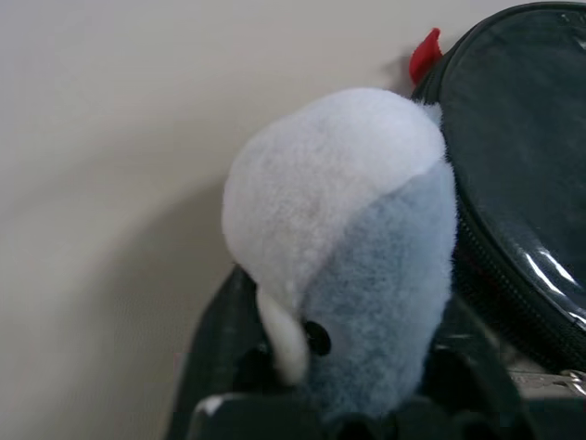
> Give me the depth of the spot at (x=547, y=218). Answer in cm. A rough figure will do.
Close to 12 cm.
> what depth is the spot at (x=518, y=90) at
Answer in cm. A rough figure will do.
Depth: 13 cm.
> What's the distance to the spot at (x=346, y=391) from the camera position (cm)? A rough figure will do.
The camera is 5 cm from the spot at (x=346, y=391).
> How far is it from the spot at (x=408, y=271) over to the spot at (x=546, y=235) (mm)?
Somewhere around 88 mm.
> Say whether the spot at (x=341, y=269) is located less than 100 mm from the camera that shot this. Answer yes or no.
Yes
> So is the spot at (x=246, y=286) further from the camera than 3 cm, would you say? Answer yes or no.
Yes
